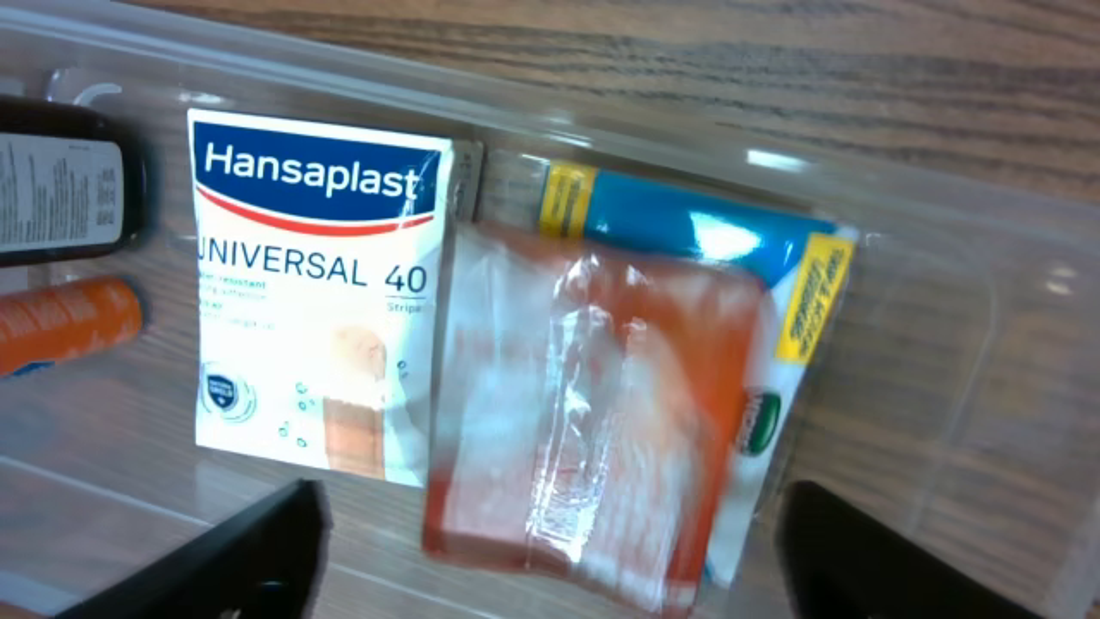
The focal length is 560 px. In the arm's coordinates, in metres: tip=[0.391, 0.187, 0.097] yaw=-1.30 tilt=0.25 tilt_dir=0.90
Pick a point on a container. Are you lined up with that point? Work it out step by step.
Container: pixel (946, 427)
Going straight down, the gripper lands at: (570, 416)
Offset right in the image: about 0.117 m
Offset up in the image: about -0.022 m
Image right, in the arm's axes = (cos(yaw), sin(yaw)) = (cos(-1.30), sin(-1.30)) = (0.267, -0.964)
Image up, in the arm's axes = (-sin(yaw), cos(yaw)) = (0.964, 0.267)
Move = offset right * image right + offset up * image up = 0.117 * (0.267, -0.964) + (-0.022) * (0.964, 0.267) = (0.010, -0.119) m
New position = tip + move = (0.391, 0.187) + (0.010, -0.119) = (0.401, 0.068) m
Distance to move = sqrt(0.010^2 + (-0.119)^2) = 0.119 m
Lined up (within 0.02 m)? 0.119 >= 0.02, so no
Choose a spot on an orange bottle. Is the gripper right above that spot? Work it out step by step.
Orange bottle: pixel (66, 320)
Going straight down, the gripper lands at: (570, 416)
Offset right in the image: about -0.183 m
Offset up in the image: about 0.006 m
Image right, in the arm's axes = (cos(yaw), sin(yaw)) = (cos(-1.30), sin(-1.30)) = (0.267, -0.964)
Image up, in the arm's axes = (-sin(yaw), cos(yaw)) = (0.964, 0.267)
Move = offset right * image right + offset up * image up = -0.183 * (0.267, -0.964) + 0.006 * (0.964, 0.267) = (-0.043, 0.178) m
New position = tip + move = (0.391, 0.187) + (-0.043, 0.178) = (0.348, 0.365) m
Distance to move = sqrt((-0.043)^2 + 0.178^2) = 0.183 m
Lined up (within 0.02 m)? 0.183 >= 0.02, so no
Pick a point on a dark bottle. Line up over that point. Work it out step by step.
Dark bottle: pixel (71, 155)
Going straight down, the gripper lands at: (570, 416)
Offset right in the image: about -0.165 m
Offset up in the image: about 0.062 m
Image right, in the arm's axes = (cos(yaw), sin(yaw)) = (cos(-1.30), sin(-1.30)) = (0.267, -0.964)
Image up, in the arm's axes = (-sin(yaw), cos(yaw)) = (0.964, 0.267)
Move = offset right * image right + offset up * image up = -0.165 * (0.267, -0.964) + 0.062 * (0.964, 0.267) = (0.016, 0.176) m
New position = tip + move = (0.391, 0.187) + (0.016, 0.176) = (0.407, 0.363) m
Distance to move = sqrt(0.016^2 + 0.176^2) = 0.177 m
Lined up before moving (within 0.02 m)? 0.177 >= 0.02, so no
